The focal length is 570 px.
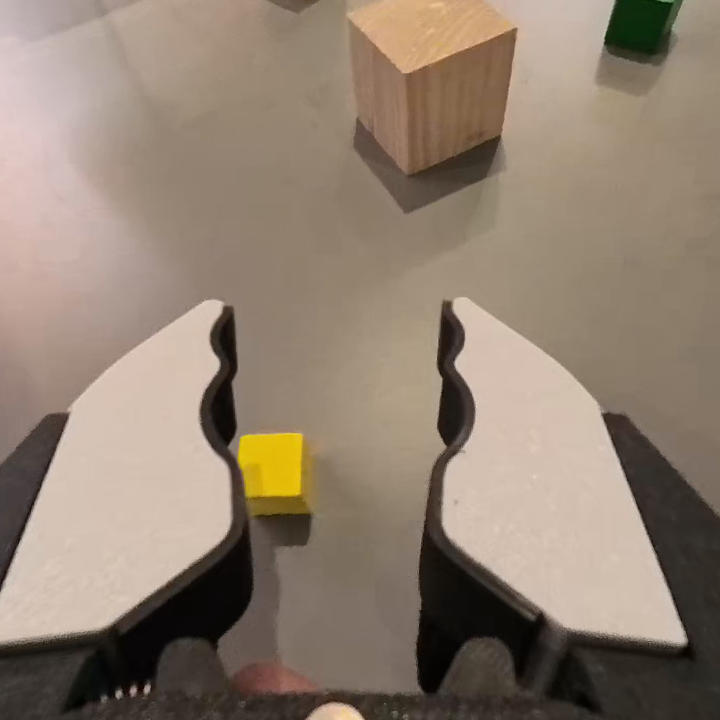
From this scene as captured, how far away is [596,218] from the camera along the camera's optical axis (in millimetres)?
232

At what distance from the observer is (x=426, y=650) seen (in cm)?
16.2

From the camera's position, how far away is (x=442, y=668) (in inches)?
6.27

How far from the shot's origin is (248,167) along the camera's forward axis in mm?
268

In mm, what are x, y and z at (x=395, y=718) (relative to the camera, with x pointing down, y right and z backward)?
(32, 3, -52)

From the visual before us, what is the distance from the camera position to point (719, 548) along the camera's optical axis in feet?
0.237

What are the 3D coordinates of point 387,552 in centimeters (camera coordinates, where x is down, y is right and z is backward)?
(5.8, 0.8, -17.6)

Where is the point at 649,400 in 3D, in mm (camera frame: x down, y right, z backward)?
(13, 96, -192)

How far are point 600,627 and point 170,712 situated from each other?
45mm

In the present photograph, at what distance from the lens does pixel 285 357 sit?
0.214 m

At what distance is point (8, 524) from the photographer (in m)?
0.072

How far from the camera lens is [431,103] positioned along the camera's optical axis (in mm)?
227

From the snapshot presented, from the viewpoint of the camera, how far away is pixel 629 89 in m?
0.268
